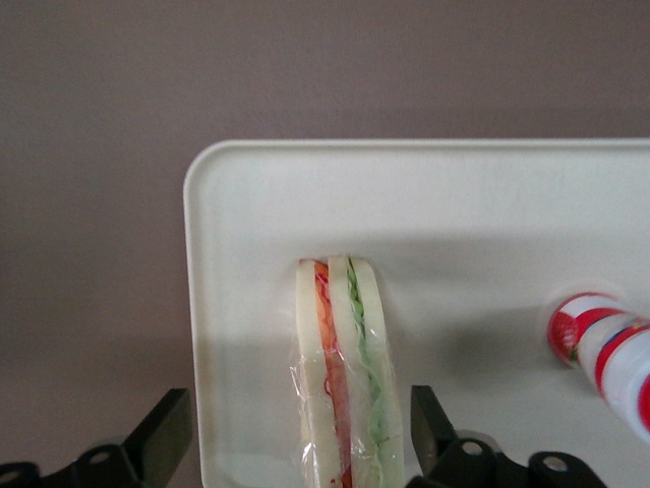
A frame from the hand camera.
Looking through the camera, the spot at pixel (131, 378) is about 27.5 centimetres away.
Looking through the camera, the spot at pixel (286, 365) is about 25.9 centimetres away.
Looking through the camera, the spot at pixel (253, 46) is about 22.9 centimetres away.
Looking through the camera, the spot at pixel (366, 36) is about 22.3 centimetres away.
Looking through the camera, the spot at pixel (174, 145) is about 24.3 centimetres away.
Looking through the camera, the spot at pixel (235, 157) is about 23.8 centimetres away.
